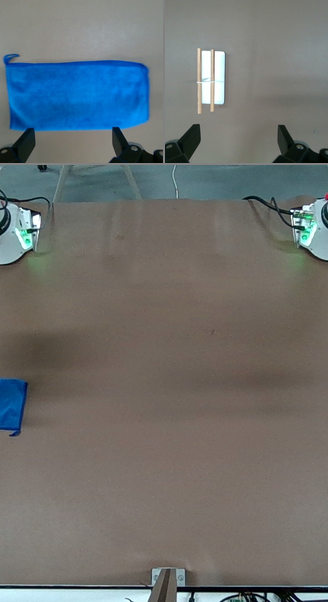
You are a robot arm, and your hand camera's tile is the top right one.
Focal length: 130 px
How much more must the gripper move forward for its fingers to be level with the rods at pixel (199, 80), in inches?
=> 12.5
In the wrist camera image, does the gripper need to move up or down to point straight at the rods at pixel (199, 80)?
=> up
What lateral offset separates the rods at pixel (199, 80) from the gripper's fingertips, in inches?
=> left: 6.4
